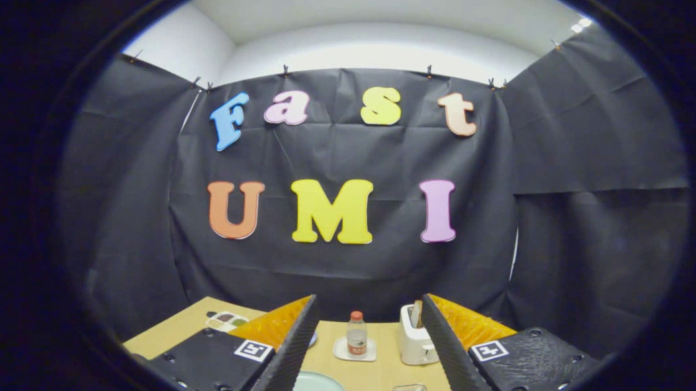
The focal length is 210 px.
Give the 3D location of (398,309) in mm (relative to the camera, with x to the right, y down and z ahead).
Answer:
(211, 579, 796)

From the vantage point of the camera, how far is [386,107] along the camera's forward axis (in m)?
0.95

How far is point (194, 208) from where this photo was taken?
0.90m

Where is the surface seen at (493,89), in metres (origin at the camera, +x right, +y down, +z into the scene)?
(0.804, -0.734, 0.863)

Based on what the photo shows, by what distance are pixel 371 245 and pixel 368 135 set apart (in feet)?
1.84

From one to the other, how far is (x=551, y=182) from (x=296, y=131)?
113.2cm

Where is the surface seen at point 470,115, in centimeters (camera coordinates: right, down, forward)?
(60.5, -48.8, 88.6)

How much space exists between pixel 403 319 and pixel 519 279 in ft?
1.98

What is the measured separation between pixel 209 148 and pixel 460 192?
1297 millimetres

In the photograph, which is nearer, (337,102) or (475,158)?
(475,158)

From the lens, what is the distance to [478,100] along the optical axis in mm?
880

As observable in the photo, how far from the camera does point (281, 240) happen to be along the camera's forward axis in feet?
2.93

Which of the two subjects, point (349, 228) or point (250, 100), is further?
point (250, 100)

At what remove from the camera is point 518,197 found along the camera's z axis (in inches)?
29.53

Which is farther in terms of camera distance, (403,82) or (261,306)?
(403,82)

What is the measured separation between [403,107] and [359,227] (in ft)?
2.27

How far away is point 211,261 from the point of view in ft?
2.84

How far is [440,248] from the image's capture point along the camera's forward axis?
0.82 metres

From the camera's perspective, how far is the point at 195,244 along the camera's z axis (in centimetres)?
86.8

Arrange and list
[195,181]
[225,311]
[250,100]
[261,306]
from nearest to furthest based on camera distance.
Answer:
[225,311] < [261,306] < [195,181] < [250,100]

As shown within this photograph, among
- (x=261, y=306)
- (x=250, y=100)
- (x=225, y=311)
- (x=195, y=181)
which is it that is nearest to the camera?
(x=225, y=311)

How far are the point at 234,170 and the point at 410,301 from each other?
1085 mm

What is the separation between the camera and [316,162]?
933 millimetres
